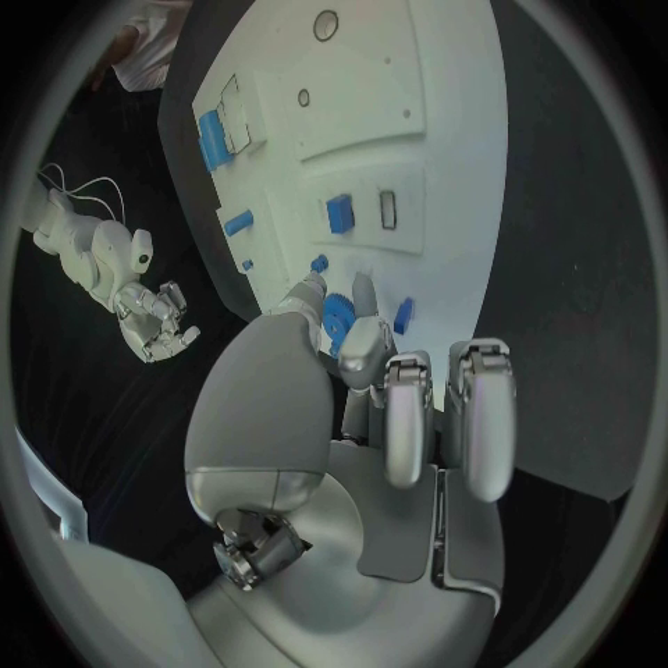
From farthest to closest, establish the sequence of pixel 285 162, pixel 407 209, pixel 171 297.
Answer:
pixel 171 297 → pixel 285 162 → pixel 407 209

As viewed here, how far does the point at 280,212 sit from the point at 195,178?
261 mm

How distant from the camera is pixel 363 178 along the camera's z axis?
4.74 inches

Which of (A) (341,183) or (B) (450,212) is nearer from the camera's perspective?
(B) (450,212)

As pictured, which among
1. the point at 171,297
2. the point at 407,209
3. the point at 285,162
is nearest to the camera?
the point at 407,209

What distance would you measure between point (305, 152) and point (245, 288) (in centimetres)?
30.9

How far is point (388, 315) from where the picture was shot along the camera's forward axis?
0.190 metres

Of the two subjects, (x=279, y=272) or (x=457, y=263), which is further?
(x=279, y=272)

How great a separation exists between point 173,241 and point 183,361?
1.787 ft

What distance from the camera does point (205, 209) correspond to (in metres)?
0.304

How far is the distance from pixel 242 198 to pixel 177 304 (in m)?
0.174

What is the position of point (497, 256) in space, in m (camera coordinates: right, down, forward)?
(0.110, -0.043, 0.098)

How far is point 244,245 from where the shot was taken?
0.265 m

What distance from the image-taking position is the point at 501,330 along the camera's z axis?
12.3cm

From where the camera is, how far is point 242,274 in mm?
351

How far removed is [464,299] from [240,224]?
0.809 feet

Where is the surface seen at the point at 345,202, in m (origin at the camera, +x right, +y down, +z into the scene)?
(0.007, -0.081, 0.132)

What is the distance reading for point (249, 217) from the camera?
210 millimetres

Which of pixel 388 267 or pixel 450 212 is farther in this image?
pixel 388 267

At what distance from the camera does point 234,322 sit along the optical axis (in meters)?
1.033

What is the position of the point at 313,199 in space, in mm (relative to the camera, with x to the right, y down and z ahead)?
(-21, -99, 157)

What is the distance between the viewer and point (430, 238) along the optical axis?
122 millimetres

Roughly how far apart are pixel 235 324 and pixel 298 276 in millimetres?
958
